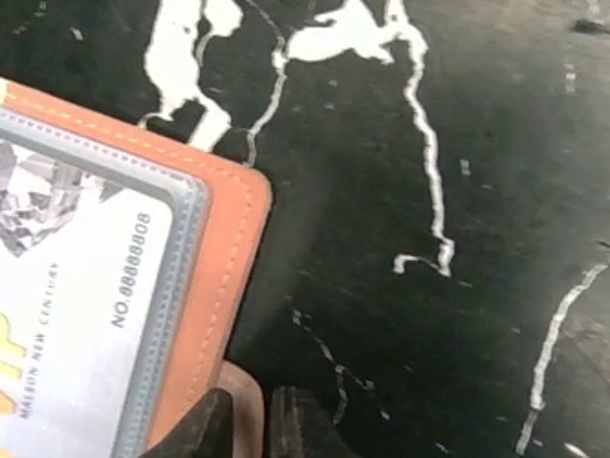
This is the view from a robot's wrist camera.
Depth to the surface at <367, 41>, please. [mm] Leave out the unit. 134
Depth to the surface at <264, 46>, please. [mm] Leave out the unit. 139
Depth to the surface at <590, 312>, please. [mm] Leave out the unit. 132
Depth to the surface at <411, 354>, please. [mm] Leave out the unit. 141
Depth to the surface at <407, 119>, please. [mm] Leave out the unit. 135
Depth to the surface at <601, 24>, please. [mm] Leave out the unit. 124
